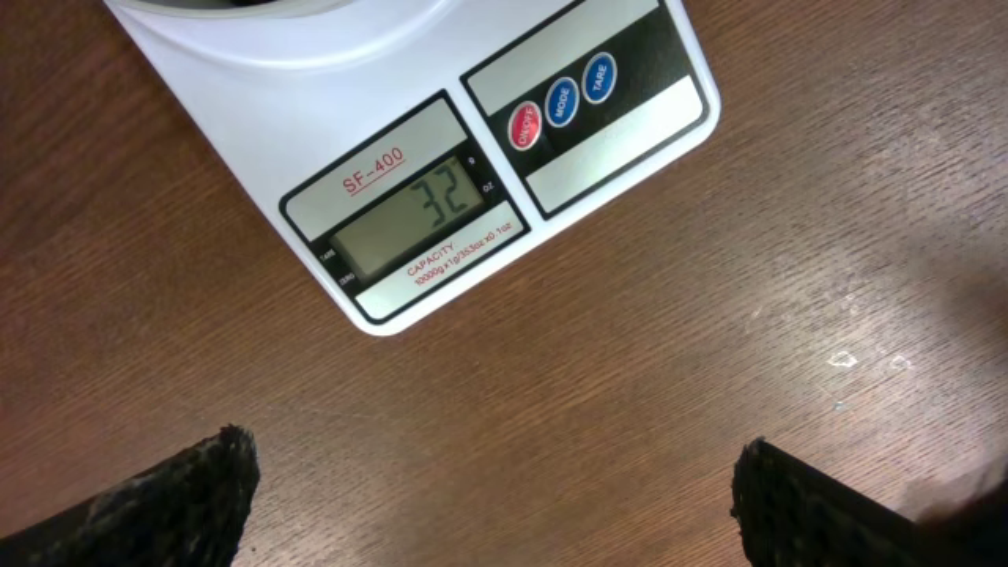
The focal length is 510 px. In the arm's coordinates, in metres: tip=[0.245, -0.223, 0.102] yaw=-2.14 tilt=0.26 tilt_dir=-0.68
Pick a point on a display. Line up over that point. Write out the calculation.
Display: at (438, 199)
Where the gripper would land: (494, 312)
Offset right in the picture ≈ -0.020 m
Offset up in the picture ≈ 0.046 m
Picture right, in the arm's axes = (cos(yaw), sin(yaw)) = (cos(-2.14), sin(-2.14)) = (-0.539, -0.842)
Picture up, in the arm's axes = (-sin(yaw), cos(yaw)) = (0.842, -0.539)
Move = offset right × picture right + offset up × picture up = -0.020 × (-0.539, -0.842) + 0.046 × (0.842, -0.539) = (0.050, -0.008) m
Target = tip + move = (0.245, -0.223) + (0.050, -0.008) = (0.295, -0.231) m
Length of the move = √(0.050² + (-0.008)²) = 0.051 m
Already lined up (within 0.02 m)? 0.051 ≥ 0.02, so no
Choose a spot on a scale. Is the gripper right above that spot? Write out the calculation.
Scale: at (426, 126)
Where the gripper would land: (494, 312)
Offset right in the picture ≈ -0.023 m
Offset up in the picture ≈ 0.069 m
Picture right, in the arm's axes = (cos(yaw), sin(yaw)) = (cos(-2.14), sin(-2.14)) = (-0.539, -0.842)
Picture up, in the arm's axes = (-sin(yaw), cos(yaw)) = (0.842, -0.539)
Move = offset right × picture right + offset up × picture up = -0.023 × (-0.539, -0.842) + 0.069 × (0.842, -0.539) = (0.070, -0.018) m
Target = tip + move = (0.245, -0.223) + (0.070, -0.018) = (0.315, -0.241) m
Length of the move = √(0.070² + (-0.018)²) = 0.072 m
Lined up (within 0.02 m)? 0.072 ≥ 0.02, so no
